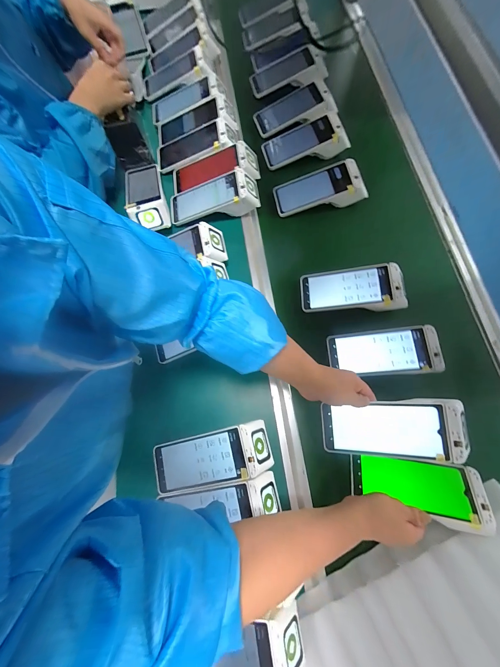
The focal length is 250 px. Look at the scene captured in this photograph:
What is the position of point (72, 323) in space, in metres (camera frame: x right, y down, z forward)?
(-0.168, -0.009, 0.239)

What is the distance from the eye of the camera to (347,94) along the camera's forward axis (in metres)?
0.750

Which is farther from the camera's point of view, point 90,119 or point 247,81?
point 247,81

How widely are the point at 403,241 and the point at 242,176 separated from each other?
0.521 meters

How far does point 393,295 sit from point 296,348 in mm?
241

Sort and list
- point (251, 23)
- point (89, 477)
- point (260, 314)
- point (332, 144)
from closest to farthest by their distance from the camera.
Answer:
point (89, 477) → point (260, 314) → point (332, 144) → point (251, 23)

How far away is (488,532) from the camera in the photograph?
36.2 centimetres

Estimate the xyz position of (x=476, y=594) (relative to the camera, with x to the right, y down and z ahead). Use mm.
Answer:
(297, 343, 332)

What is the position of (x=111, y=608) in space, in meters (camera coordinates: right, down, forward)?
(-0.097, 0.192, 0.177)

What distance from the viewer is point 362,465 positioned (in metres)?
0.427

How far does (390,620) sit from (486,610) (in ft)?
0.390

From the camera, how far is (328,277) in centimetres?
51.6

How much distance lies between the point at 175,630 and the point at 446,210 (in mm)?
784

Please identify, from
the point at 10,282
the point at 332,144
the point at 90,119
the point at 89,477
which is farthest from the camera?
the point at 332,144

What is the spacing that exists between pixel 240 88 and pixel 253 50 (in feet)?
0.324

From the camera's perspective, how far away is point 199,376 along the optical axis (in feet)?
1.655

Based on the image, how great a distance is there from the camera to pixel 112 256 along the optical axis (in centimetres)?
20.7

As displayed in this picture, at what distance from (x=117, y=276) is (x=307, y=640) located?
1.796 feet

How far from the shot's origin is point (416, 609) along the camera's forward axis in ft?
1.126

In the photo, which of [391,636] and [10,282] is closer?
[10,282]

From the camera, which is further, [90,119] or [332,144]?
[332,144]

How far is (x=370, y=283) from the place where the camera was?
48.6cm

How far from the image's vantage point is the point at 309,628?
0.367 m
